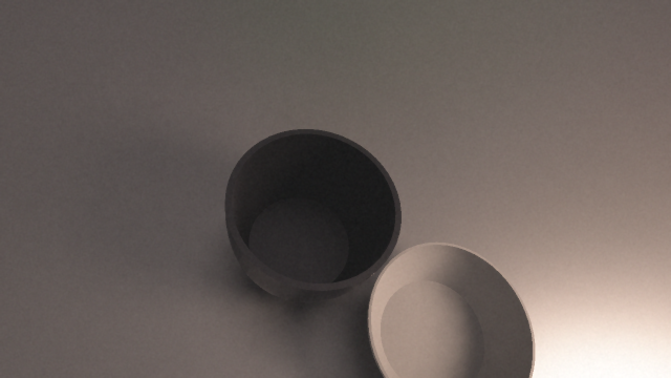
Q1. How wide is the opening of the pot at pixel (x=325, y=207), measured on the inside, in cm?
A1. 10.1

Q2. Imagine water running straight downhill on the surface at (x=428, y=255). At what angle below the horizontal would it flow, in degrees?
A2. 66

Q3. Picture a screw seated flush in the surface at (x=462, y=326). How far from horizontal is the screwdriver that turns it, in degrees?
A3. 90

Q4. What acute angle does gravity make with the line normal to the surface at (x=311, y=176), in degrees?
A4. 75

